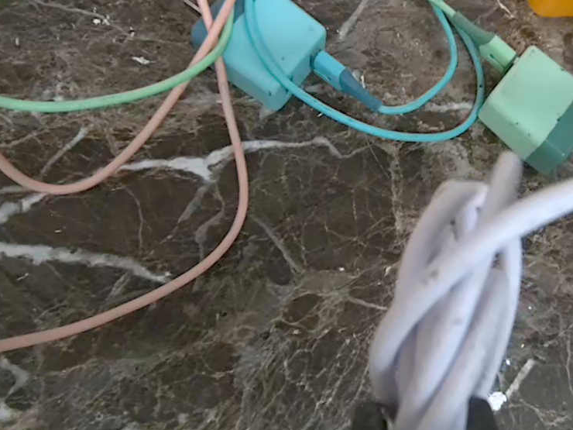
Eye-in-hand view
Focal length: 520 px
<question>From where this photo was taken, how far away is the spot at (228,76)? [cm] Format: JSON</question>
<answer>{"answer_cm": 24.2}</answer>
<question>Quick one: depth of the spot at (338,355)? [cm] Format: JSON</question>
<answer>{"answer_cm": 22.6}</answer>
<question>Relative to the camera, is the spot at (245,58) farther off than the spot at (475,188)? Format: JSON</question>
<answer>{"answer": true}</answer>
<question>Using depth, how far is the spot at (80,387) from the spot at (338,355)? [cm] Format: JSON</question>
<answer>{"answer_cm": 9.6}</answer>
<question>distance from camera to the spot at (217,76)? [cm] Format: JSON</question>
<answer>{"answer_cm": 23.4}</answer>
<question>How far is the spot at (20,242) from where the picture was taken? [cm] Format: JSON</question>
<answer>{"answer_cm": 24.4}</answer>
